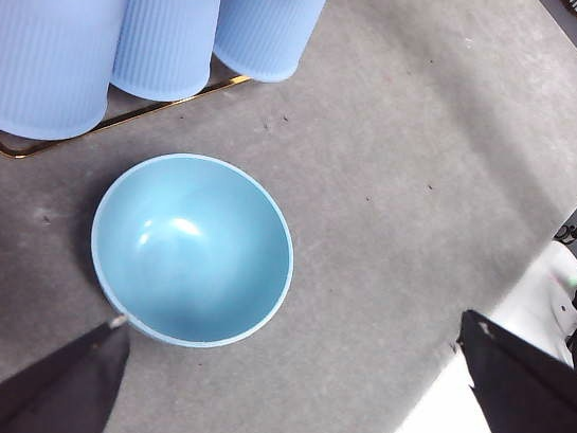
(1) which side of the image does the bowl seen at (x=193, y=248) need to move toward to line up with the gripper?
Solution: Right
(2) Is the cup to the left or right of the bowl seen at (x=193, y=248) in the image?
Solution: Left
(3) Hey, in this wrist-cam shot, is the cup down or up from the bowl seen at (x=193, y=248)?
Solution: Up
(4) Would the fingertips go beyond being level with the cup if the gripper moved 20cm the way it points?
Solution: Yes
